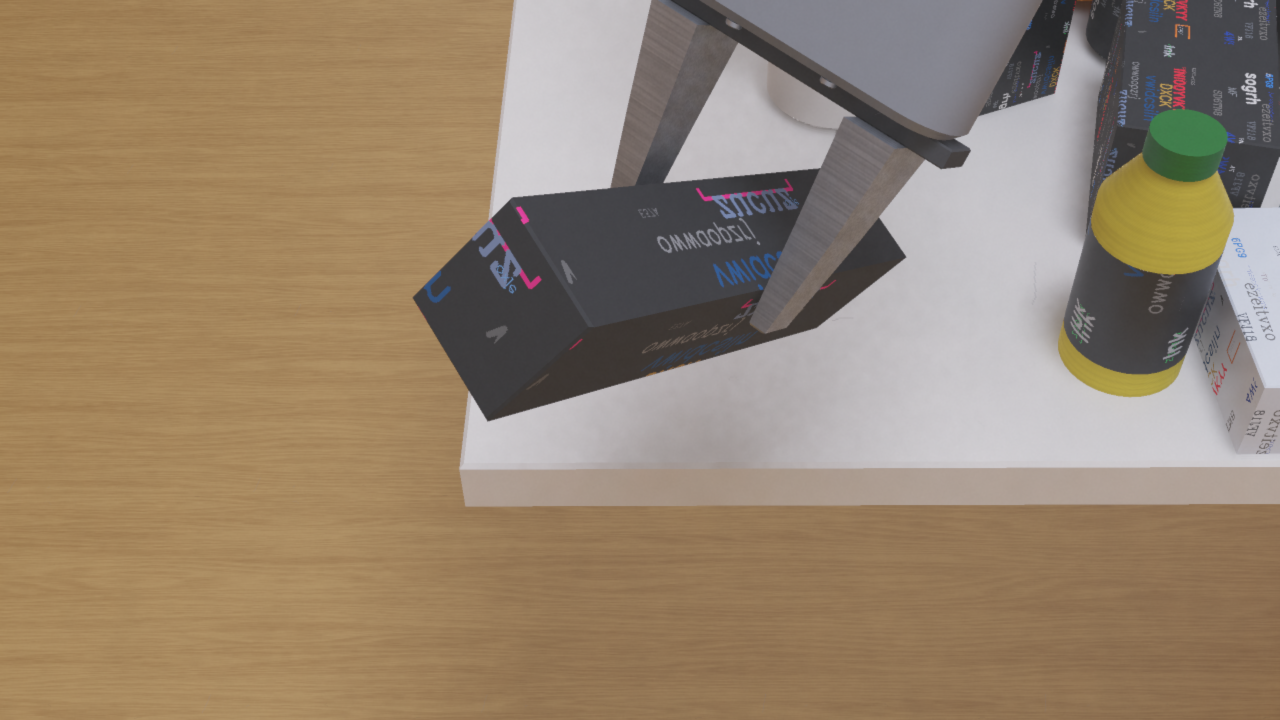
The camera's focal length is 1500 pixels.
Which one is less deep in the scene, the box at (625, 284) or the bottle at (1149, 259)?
box
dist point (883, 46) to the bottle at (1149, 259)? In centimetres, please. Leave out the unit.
26.4
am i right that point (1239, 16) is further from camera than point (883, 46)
Yes
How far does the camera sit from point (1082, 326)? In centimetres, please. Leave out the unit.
66.0
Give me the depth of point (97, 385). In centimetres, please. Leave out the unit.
191.6
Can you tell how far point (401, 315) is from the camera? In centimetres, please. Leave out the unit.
199.3
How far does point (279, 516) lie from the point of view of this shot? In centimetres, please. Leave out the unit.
176.8
